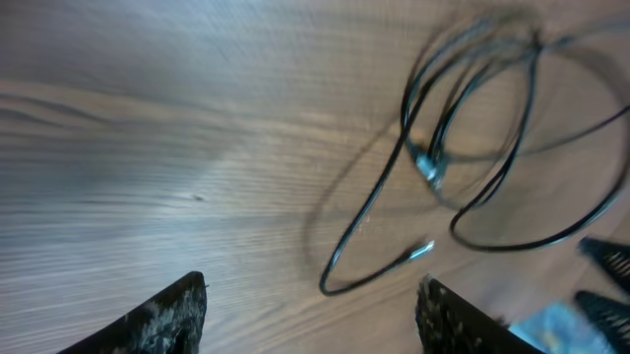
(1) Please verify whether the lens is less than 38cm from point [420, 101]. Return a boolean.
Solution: True
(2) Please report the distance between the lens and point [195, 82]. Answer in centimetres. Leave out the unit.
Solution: 16
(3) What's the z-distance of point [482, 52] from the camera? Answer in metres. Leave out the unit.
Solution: 0.25
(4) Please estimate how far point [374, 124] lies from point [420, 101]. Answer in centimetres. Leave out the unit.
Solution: 4
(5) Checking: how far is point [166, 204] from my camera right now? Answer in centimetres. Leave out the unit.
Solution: 18
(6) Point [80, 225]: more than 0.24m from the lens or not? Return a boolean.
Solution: False
